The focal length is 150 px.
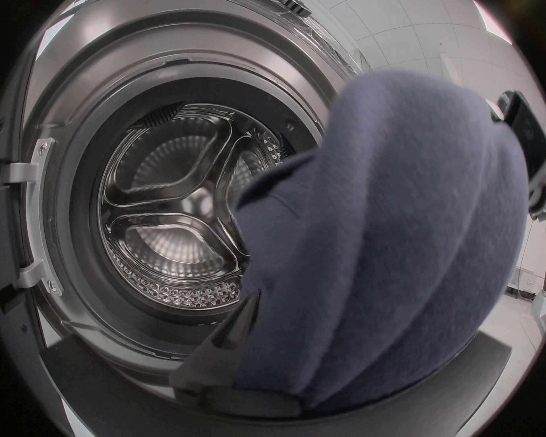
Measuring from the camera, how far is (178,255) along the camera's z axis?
1.195 ft

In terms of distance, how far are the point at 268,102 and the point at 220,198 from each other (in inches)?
11.82

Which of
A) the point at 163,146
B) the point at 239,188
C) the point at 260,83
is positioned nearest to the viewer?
the point at 260,83

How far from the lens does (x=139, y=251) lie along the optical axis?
295 mm

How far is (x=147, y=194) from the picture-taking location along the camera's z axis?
0.945 ft

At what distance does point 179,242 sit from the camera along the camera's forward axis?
36.1 centimetres

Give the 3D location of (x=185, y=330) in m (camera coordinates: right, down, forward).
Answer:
(-0.113, 0.146, 0.145)

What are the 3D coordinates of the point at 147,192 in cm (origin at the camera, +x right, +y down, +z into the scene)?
(-30.3, -6.2, 28.7)

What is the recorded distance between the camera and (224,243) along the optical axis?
423 mm

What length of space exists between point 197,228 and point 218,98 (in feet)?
1.072

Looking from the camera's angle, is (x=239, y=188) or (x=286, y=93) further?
(x=239, y=188)

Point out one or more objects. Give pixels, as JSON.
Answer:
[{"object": "garment", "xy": [387, 239]}]

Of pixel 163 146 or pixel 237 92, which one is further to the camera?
pixel 163 146

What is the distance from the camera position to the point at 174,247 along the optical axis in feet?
1.167

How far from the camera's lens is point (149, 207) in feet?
0.976

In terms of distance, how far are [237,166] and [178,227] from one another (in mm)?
241

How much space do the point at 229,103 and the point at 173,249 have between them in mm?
381

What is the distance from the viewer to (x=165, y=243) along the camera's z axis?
1.120 ft
